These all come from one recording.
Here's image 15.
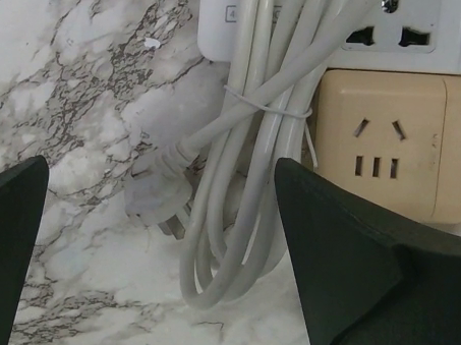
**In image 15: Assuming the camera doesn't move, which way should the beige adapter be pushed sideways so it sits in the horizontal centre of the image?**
left

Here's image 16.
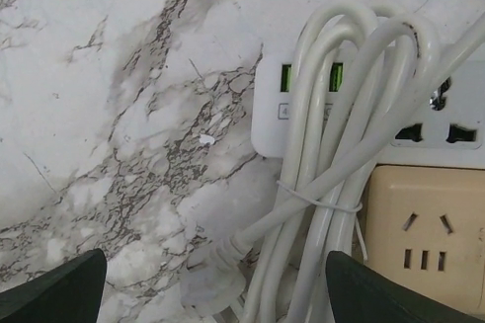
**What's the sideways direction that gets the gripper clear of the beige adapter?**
left

